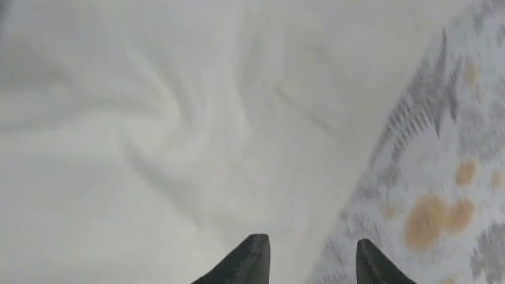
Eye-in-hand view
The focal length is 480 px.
- How much approach distance remains between the fingertips and the white cloth at pixel 196,72?
- 5.0 in
- how much to nudge the hand left or right for the white cloth at pixel 196,72
- Left 2.4 in
